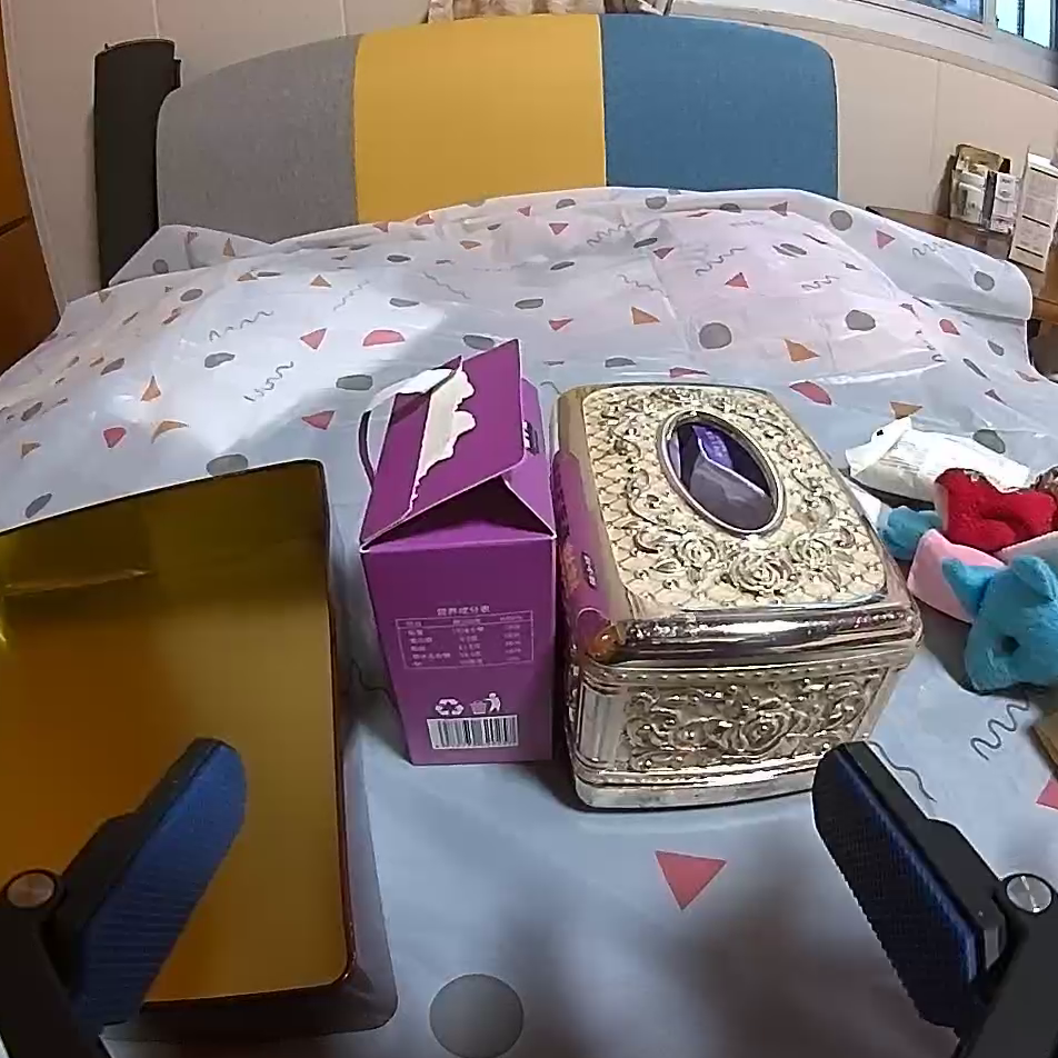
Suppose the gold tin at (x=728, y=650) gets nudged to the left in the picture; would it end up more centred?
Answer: yes
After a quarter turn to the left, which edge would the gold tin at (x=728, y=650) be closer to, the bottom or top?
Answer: top
